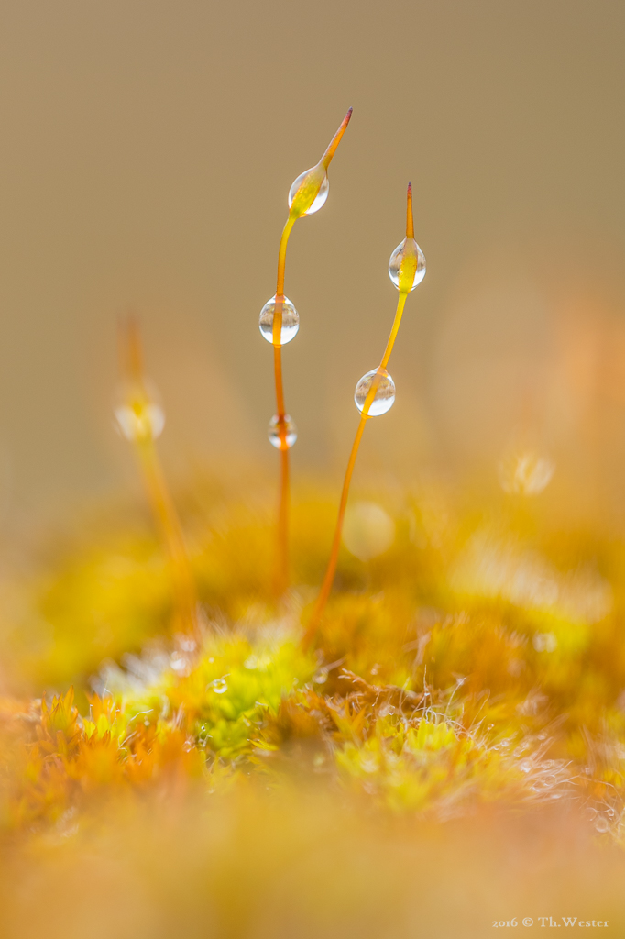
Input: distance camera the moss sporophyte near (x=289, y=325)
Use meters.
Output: 0.025 meters
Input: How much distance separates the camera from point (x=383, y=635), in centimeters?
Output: 2.6 centimeters
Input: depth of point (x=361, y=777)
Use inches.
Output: 0.8 inches
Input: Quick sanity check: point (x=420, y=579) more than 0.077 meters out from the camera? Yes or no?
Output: no
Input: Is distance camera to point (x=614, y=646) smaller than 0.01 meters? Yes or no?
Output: no
